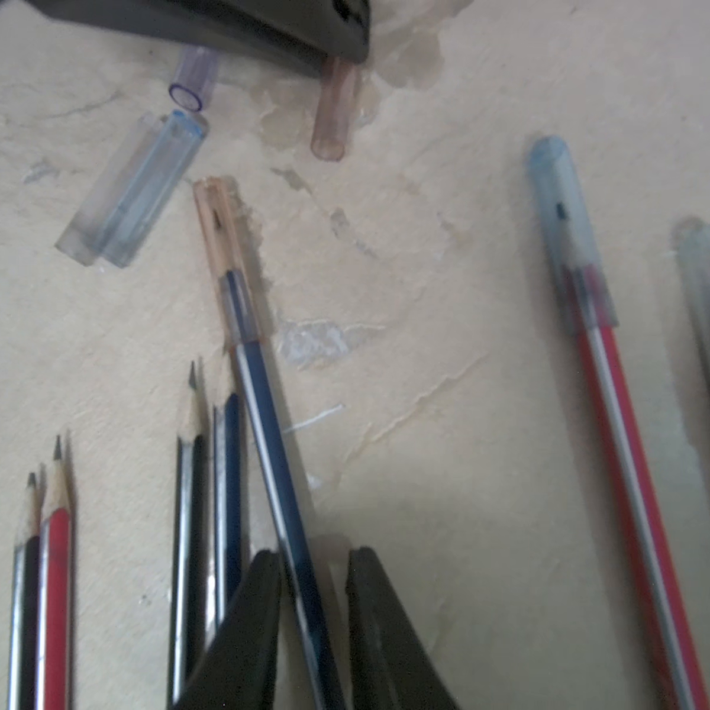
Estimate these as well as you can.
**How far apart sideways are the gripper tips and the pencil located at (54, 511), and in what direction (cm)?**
left: 7.1 cm

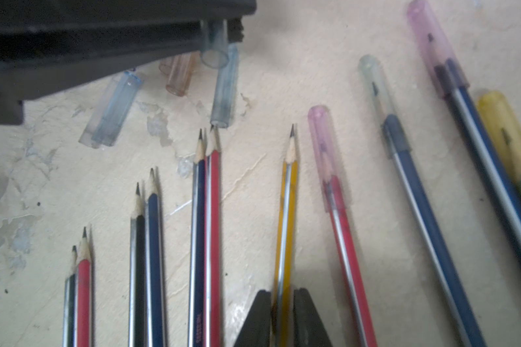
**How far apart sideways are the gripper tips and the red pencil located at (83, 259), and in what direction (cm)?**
left: 11.6 cm

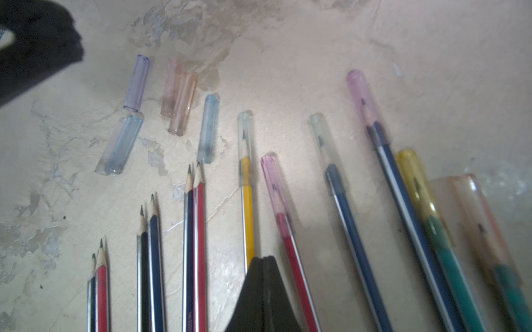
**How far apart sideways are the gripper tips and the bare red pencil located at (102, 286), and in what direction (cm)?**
left: 12.0 cm

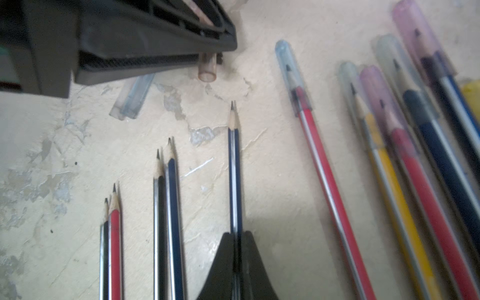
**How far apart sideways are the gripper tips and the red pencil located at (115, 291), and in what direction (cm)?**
left: 8.1 cm

